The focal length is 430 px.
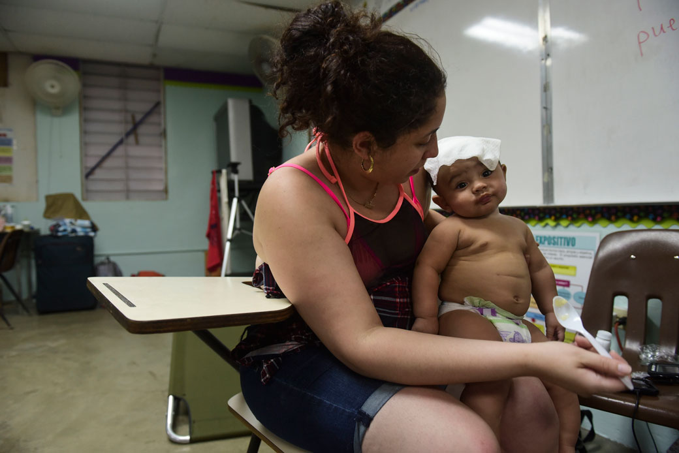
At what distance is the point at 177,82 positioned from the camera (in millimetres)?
5234

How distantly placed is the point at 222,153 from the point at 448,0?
11.1 feet

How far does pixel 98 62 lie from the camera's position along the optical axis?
4934mm

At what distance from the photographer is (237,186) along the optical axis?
4.05 m

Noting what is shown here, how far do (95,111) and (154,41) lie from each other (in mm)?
1230

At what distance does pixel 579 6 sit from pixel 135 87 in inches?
194

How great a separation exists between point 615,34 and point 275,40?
123cm

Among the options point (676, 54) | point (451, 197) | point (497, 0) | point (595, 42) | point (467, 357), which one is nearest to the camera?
point (467, 357)

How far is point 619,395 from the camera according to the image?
101cm

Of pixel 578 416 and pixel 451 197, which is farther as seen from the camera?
pixel 451 197

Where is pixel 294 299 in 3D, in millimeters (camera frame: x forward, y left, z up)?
(769, 82, -131)

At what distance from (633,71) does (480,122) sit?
2.38 feet

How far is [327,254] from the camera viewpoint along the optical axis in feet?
2.48

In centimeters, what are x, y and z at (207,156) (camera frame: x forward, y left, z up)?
(539, 166, 88)

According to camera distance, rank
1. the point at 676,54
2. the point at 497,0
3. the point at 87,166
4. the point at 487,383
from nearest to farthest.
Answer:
the point at 487,383 → the point at 676,54 → the point at 497,0 → the point at 87,166

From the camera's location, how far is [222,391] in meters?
2.03

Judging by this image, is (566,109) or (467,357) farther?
(566,109)

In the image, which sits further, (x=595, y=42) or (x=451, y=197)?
(x=595, y=42)

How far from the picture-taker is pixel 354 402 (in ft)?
2.29

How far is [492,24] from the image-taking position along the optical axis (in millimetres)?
1976

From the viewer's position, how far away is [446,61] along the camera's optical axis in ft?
7.47

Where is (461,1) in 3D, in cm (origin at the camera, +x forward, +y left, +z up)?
(216, -62, 114)

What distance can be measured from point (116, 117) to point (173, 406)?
4.17m
